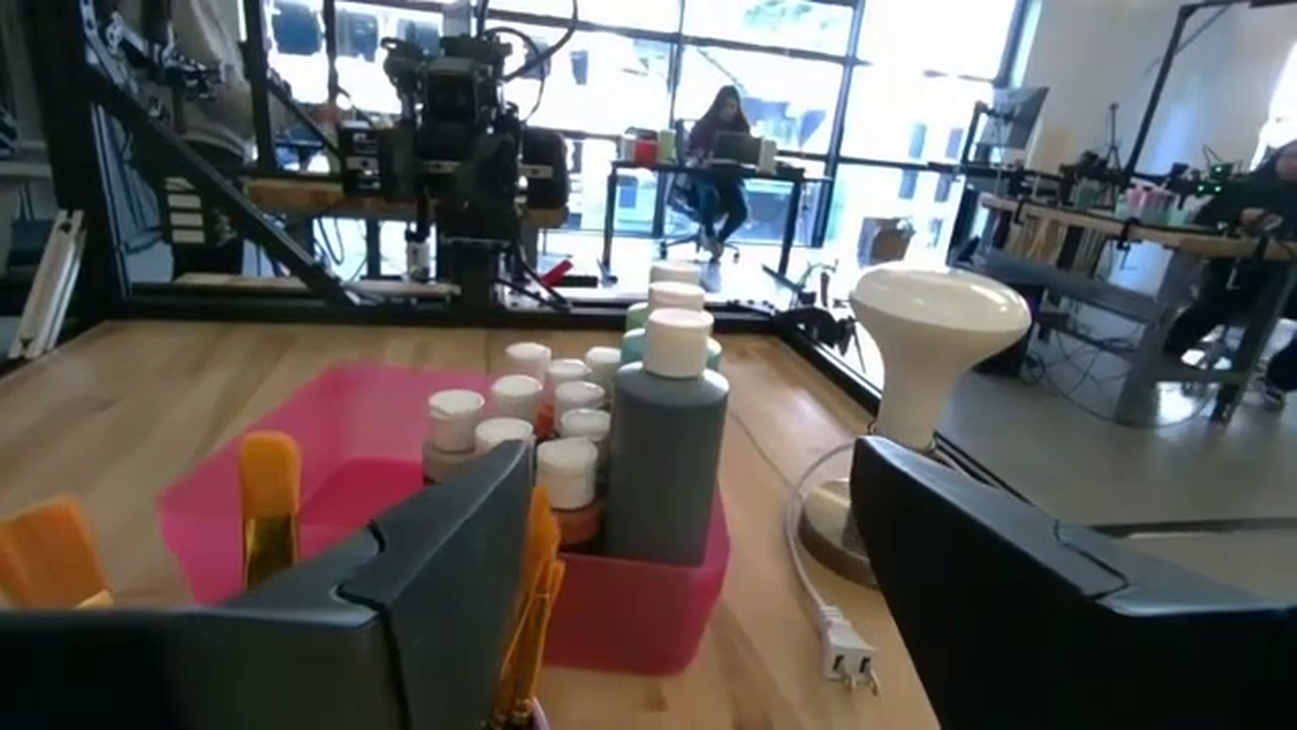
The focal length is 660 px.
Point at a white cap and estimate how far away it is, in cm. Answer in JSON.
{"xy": [677, 331], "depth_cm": 26.2}
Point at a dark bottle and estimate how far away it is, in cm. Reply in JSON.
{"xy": [673, 394], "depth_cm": 26.3}
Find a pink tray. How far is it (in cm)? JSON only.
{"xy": [633, 609], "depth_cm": 28.4}
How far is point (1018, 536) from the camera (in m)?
0.070
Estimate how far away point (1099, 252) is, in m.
3.207
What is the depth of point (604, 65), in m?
4.392
